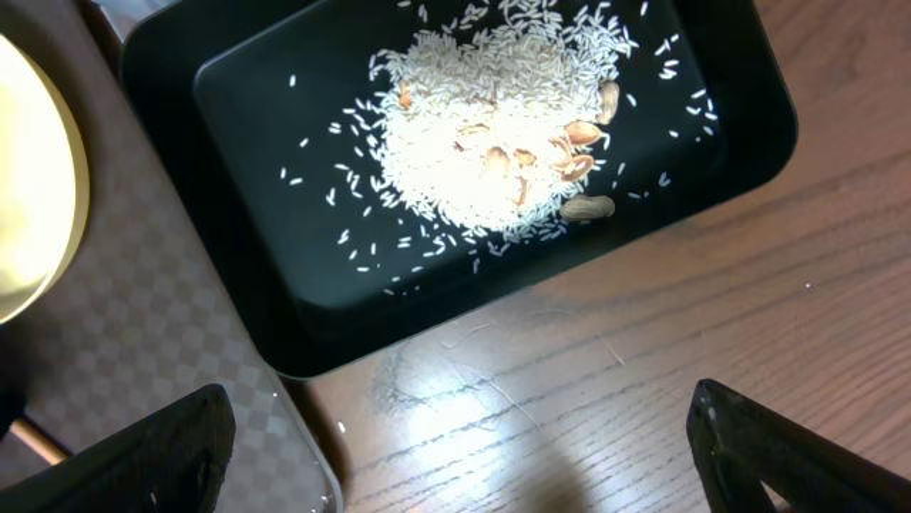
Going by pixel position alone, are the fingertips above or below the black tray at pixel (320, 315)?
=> Below.
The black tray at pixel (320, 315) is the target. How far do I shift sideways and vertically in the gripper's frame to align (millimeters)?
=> Left: 76 mm and down: 72 mm.
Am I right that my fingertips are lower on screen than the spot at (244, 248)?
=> Yes.
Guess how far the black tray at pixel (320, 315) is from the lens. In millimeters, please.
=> 267 mm.
